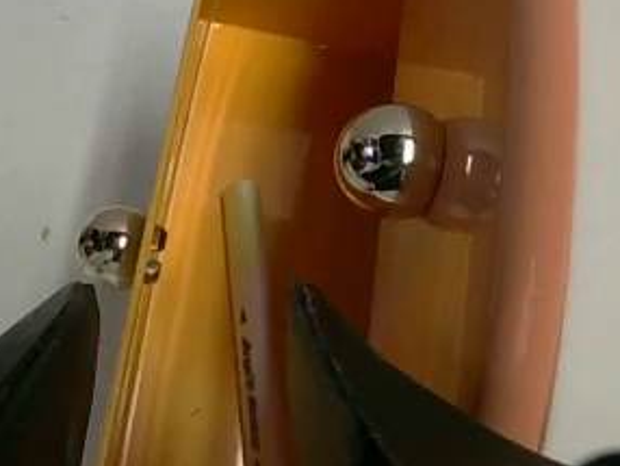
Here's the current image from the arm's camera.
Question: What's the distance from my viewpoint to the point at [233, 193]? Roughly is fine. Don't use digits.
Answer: twenty-five centimetres

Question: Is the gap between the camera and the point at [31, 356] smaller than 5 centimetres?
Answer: no

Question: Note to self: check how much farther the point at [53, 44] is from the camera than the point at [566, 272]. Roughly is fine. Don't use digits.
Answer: twenty-nine centimetres

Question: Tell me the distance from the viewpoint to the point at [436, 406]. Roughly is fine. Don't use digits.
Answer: nine centimetres

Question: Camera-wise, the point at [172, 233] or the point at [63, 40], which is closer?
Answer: the point at [172, 233]

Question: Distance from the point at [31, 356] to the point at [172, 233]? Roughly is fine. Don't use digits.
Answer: fourteen centimetres

